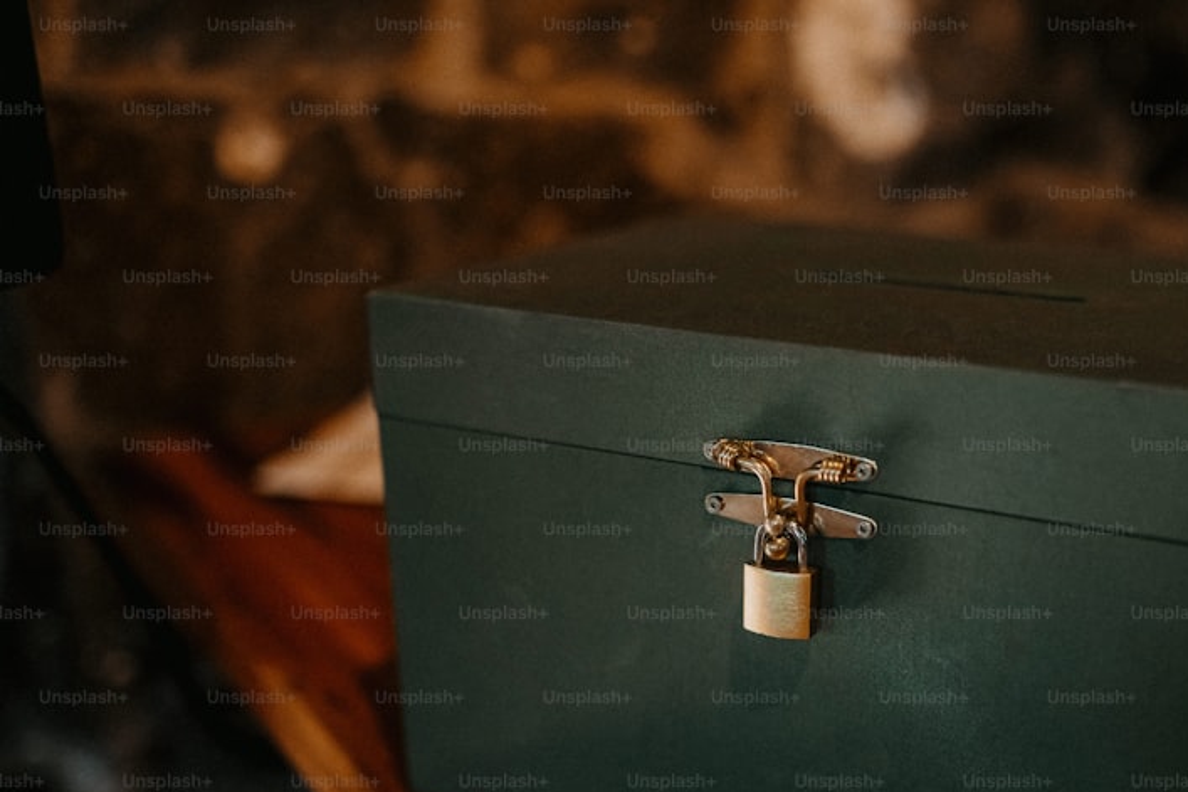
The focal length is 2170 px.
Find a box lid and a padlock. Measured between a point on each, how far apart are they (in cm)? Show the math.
Box lid: at (941, 372), depth: about 59.0 cm
Padlock: at (778, 591), depth: about 61.6 cm
Difference across the image: about 7.5 cm
Depth difference = 61.6 - 59.0 = 2.6 cm
Distance = sqrt(difference across the image^2 + depth difference^2) = sqrt(7.5^2 + 2.6^2) = 7.9 cm
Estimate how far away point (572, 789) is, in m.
0.686
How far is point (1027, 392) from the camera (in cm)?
58.2
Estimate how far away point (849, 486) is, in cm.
61.4
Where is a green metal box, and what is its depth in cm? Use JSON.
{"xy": [983, 616], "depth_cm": 60.7}
